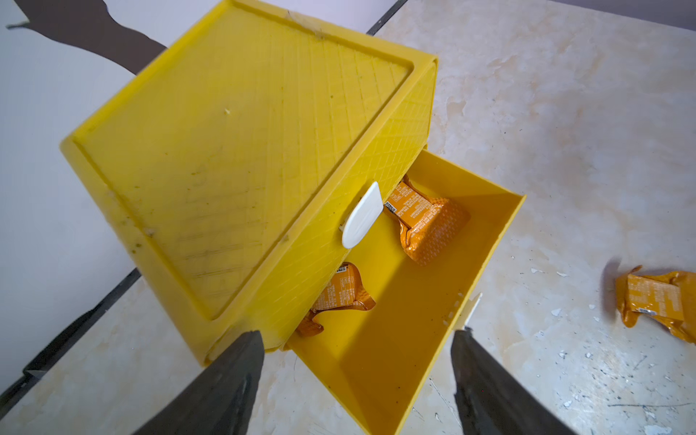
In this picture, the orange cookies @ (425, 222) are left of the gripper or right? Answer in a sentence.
With respect to the fingers, the orange cookies @ (425, 222) are located on the right.
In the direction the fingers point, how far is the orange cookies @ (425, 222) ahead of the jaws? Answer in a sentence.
Measured along the approach axis, the fingertips are short of the orange cookies @ (425, 222) by 0.140 m.
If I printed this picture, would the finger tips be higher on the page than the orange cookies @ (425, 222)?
No.
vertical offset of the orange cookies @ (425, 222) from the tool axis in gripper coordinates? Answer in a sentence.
The gripper's vertical error to the orange cookies @ (425, 222), expressed in its own frame, is 0.029 m down.
